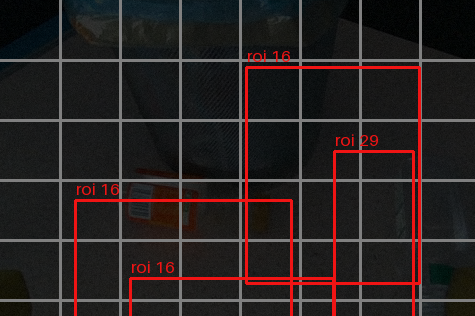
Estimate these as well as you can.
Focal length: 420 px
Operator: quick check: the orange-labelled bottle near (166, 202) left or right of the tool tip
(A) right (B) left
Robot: (B)
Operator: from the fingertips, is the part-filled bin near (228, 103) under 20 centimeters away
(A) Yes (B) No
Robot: (B)
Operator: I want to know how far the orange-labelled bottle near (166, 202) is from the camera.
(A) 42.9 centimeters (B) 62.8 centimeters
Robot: (A)
